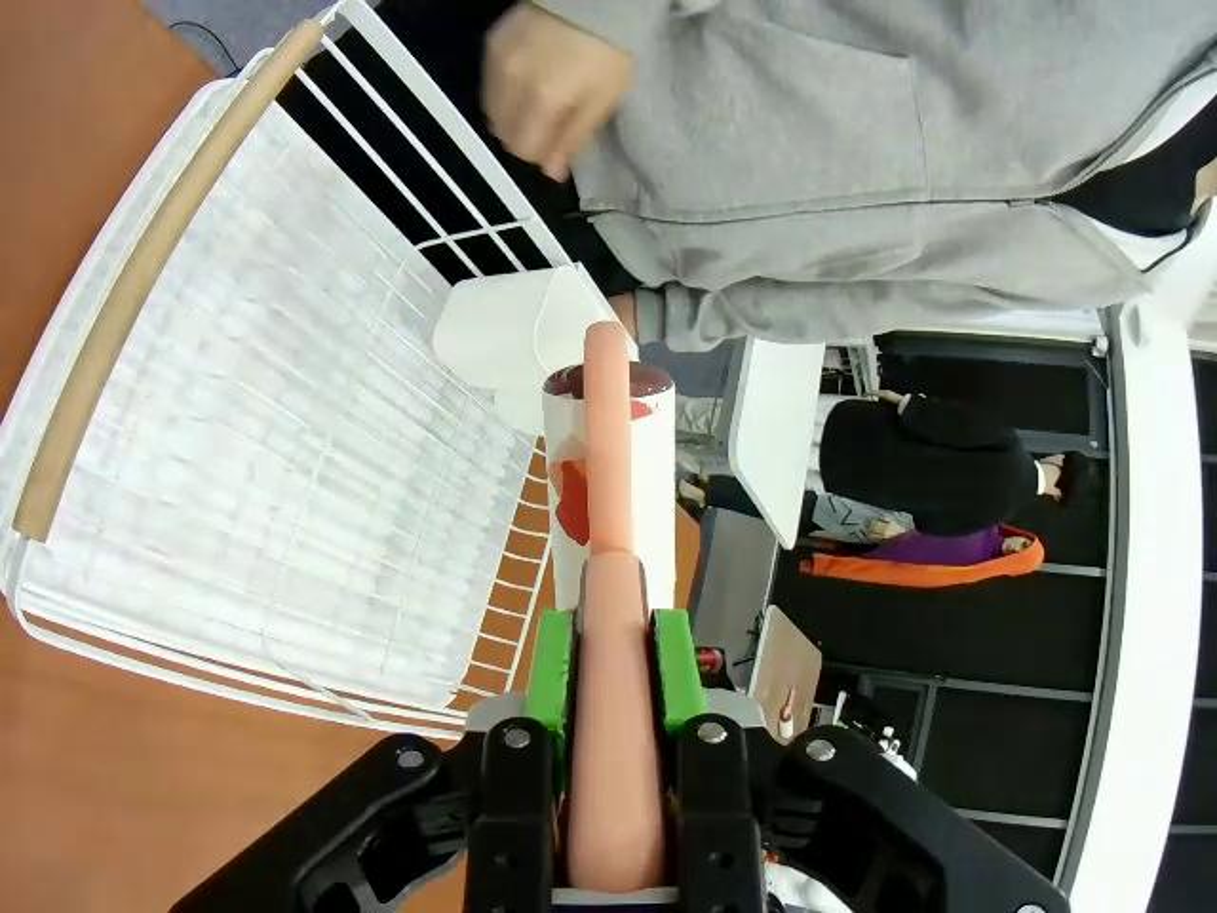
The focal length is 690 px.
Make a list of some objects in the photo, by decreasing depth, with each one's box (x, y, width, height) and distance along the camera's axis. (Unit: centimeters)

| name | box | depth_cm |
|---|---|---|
| white desk | [726, 337, 99, 213] | 135.4 |
| white plastic container | [432, 266, 184, 168] | 43.1 |
| white wire basket | [0, 0, 569, 738] | 38.2 |

